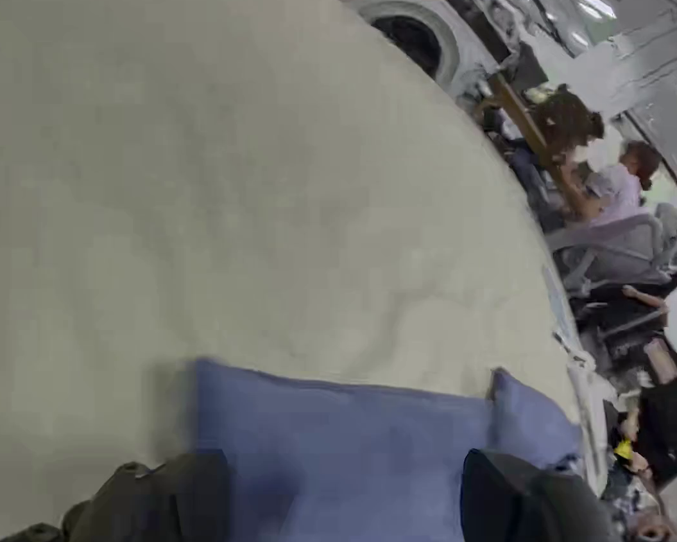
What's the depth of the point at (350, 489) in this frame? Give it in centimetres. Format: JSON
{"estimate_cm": 17.6}
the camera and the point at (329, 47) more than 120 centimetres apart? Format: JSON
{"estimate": false}
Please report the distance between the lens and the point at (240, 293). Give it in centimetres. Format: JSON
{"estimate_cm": 19.6}
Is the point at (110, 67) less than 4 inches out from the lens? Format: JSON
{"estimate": false}
